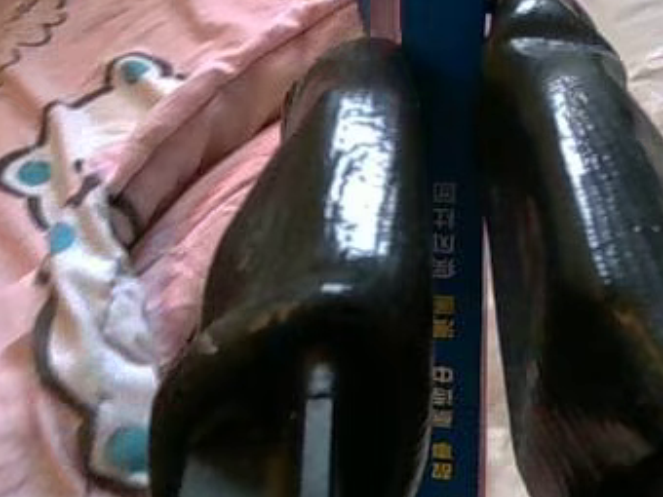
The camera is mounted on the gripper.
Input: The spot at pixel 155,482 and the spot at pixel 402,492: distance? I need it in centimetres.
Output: approx. 2.4 centimetres
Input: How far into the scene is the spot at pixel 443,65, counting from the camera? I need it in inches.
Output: approx. 3.2 inches
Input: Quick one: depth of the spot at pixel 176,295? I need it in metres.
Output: approx. 0.491 metres
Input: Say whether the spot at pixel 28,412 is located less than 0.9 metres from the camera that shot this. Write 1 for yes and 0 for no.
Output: 1
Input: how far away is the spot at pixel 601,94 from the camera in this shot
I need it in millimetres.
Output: approx. 68 millimetres
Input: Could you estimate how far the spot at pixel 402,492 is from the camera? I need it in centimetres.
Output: approx. 7.8 centimetres
